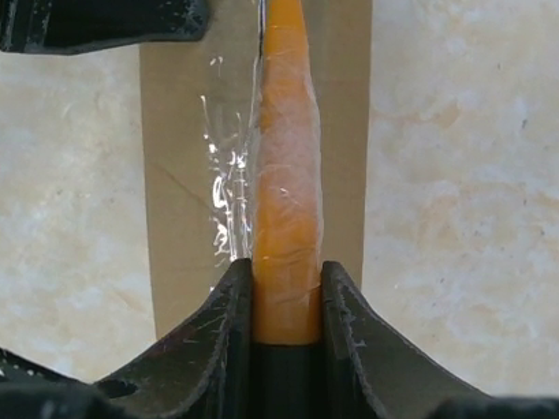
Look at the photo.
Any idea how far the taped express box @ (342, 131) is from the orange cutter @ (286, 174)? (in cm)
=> About 12.4cm apart.
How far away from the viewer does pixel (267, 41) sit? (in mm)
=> The depth is 157mm.
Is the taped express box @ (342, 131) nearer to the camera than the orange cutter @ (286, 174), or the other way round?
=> Going with the orange cutter.
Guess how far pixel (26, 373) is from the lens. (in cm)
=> Close to 39.1cm.
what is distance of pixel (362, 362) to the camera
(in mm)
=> It's 84mm away.
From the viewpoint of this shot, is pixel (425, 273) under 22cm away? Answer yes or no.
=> No
